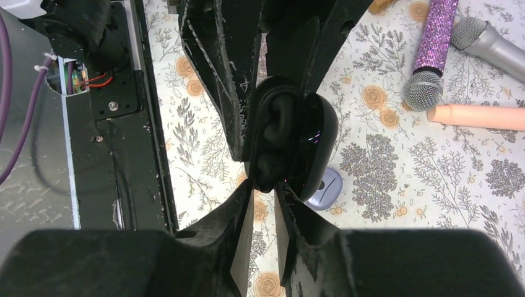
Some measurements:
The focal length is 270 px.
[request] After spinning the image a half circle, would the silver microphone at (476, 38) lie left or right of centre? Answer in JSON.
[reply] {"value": "left"}
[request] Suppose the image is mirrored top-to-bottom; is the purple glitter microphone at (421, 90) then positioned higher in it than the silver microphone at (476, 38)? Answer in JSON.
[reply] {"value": "yes"}
